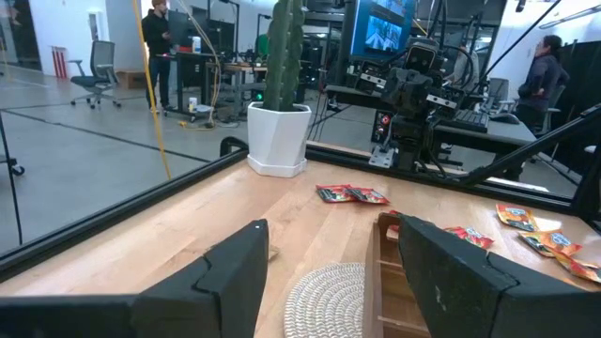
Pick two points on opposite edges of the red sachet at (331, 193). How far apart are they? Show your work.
True size ≈ 6.3 cm
Opposite edges: (318, 193), (350, 193)
Size in the image = 350 − 318 = 32 px
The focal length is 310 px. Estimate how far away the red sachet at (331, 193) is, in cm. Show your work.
Distance = focal length × true size ÷ size in the image = 310 × 6.3 ÷ 32 = 61.0 cm
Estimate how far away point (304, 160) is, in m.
0.682
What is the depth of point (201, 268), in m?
0.068
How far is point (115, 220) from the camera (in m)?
0.410
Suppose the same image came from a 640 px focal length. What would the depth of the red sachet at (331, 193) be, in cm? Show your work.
Distance = focal length × true size ÷ size in the image = 640 × 6.3 ÷ 32 = 126.0 cm
